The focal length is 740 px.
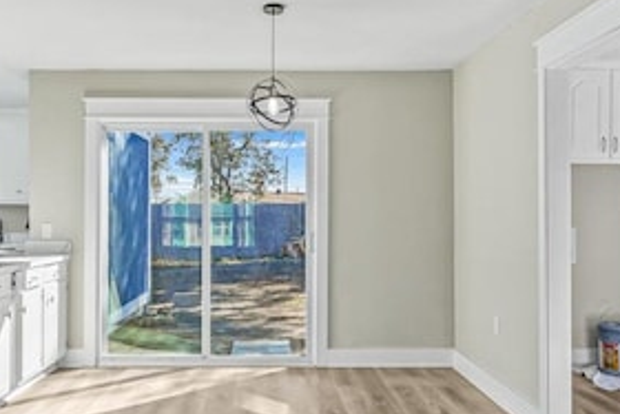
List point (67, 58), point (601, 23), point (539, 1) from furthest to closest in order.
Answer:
point (67, 58), point (539, 1), point (601, 23)

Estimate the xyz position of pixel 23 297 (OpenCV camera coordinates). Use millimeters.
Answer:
(-1913, 608, 4802)

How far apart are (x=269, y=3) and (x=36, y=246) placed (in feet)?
9.52

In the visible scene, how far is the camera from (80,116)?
5931 mm

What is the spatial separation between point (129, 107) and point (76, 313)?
1.72 meters

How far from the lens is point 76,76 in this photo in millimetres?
5940

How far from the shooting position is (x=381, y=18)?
177 inches

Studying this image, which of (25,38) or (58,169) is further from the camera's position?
(58,169)

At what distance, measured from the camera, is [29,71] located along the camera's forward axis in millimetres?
5915

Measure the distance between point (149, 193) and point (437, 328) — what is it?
2639 millimetres

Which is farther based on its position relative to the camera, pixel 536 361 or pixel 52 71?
pixel 52 71

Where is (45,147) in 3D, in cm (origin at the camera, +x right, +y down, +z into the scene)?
(-215, -48, 590)

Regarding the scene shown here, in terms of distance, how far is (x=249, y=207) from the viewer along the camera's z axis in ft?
20.0

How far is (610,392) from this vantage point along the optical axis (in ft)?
17.6

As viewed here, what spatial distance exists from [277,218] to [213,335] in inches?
43.8

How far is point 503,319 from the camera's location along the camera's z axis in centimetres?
485

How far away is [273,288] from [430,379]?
1.49 meters

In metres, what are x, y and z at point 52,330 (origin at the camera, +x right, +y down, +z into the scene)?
(-1.96, 0.94, 5.45)

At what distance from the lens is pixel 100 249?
5899mm

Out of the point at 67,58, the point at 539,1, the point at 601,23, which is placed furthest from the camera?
the point at 67,58

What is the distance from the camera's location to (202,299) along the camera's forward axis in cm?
605

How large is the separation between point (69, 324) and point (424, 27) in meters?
3.58

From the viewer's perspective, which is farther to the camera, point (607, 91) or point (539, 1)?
point (607, 91)
